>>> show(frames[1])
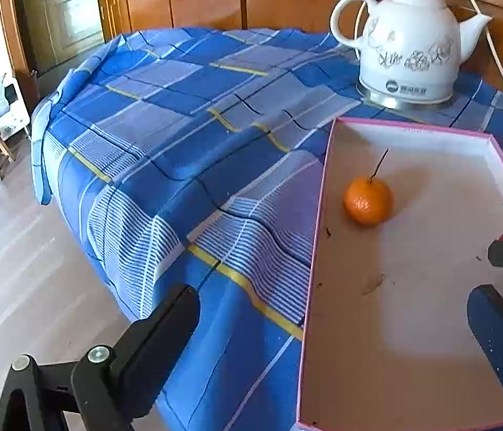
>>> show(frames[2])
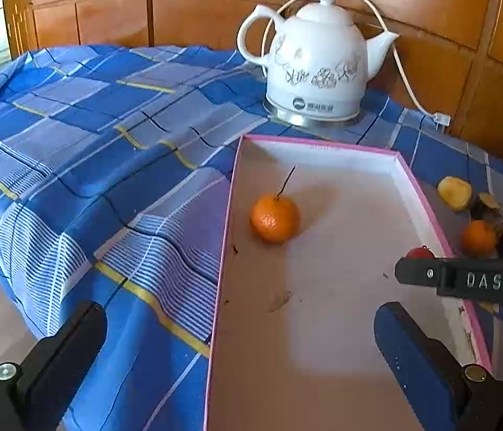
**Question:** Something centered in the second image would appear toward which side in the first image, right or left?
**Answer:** right

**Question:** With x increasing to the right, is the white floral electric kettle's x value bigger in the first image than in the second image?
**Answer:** yes

